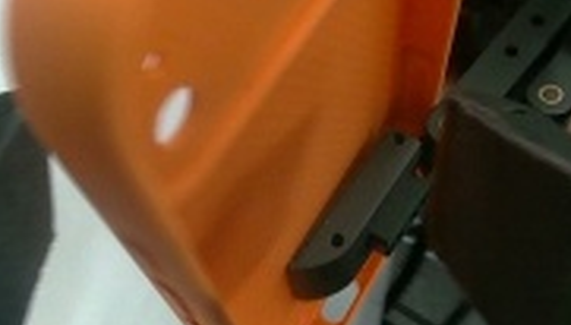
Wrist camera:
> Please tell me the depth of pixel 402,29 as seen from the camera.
14.2 centimetres
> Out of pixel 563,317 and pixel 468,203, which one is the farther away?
pixel 468,203
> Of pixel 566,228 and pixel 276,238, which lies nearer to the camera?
pixel 566,228
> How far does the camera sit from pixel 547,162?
9.3 centimetres
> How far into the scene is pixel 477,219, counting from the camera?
10.9 centimetres
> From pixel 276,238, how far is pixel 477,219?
3.8 centimetres
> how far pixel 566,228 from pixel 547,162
0.9 centimetres
